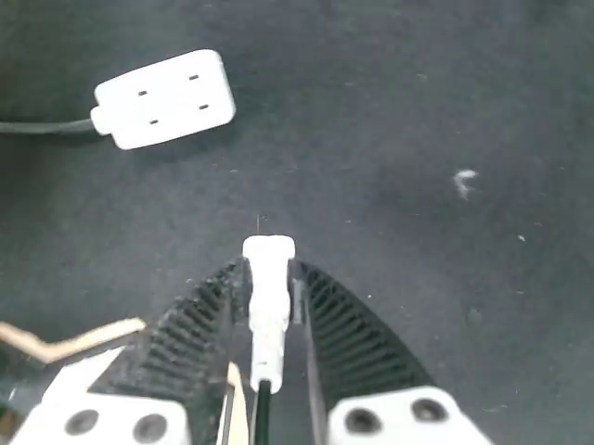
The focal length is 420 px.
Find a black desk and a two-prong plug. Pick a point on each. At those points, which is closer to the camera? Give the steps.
Black desk: at (445, 111), depth ≈ 19.2 cm
Two-prong plug: at (267, 279), depth ≈ 12.9 cm
Compare the depths: 12.9 < 19.2
Answer: two-prong plug
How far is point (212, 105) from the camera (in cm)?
17.3
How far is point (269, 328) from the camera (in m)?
0.12
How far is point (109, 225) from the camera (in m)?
0.20
